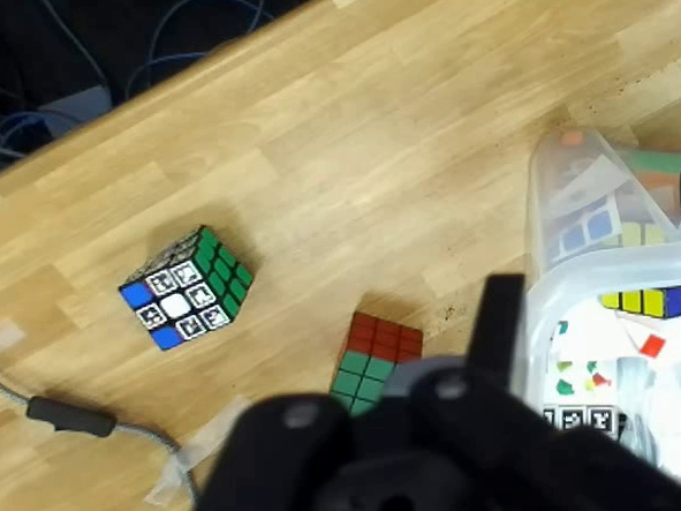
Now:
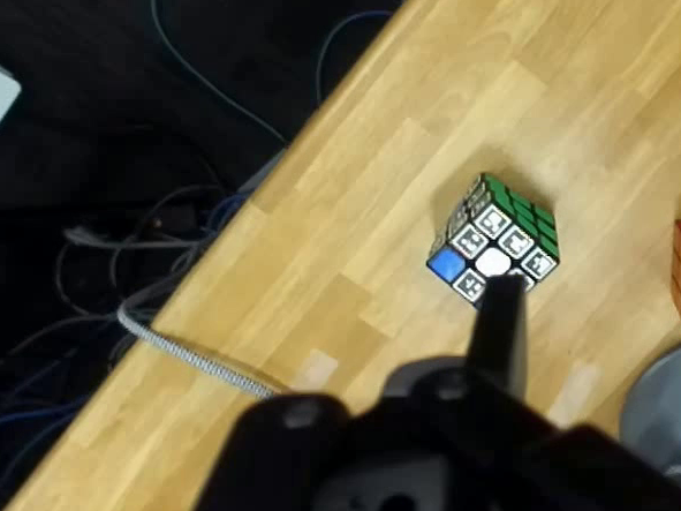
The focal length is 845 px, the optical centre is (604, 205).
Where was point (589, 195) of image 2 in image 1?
[289, 270]
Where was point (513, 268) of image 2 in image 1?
[191, 314]
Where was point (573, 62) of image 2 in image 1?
[306, 166]
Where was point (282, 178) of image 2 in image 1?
[25, 174]
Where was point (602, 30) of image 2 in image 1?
[337, 150]
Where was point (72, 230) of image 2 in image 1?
out of view
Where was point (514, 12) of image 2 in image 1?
[269, 113]
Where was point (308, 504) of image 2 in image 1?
on the gripper
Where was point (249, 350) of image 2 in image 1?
out of view
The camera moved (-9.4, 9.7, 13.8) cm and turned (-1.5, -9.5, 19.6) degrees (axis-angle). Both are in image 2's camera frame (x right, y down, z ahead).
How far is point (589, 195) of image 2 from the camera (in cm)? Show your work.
In image 1: (289, 270)
Lens distortion: small
Corrected for the turn = (289, 270) rotated by (1.5, 9.5, -19.6) degrees = (473, 320)
Parallax in y = 320 - 195 = 125 px
Pixels from centre = 320 - 205 = 115 px
Depth = (focal length · move down - pixels from centre · move ahead) / parallax = (845 · 9.7 - 115 · 13.8) / 125 = (8196.5 - 1587) / 125 = 6609.5 / 125 = 52.9 cm
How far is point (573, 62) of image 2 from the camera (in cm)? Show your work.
In image 1: (306, 166)
Lens distortion: small
Corrected for the turn = (306, 166) rotated by (1.5, 9.5, -19.6) degrees = (454, 221)
Parallax in y = 221 - 62 = 159 px
Pixels from centre = 221 - 205 = 16 px
Depth = (focal length · move down - pixels from centre · move ahead) / parallax = (845 · 9.7 - 16 · 13.8) / 159 = (8196.5 - 220.8) / 159 = 7975.7 / 159 = 50.2 cm
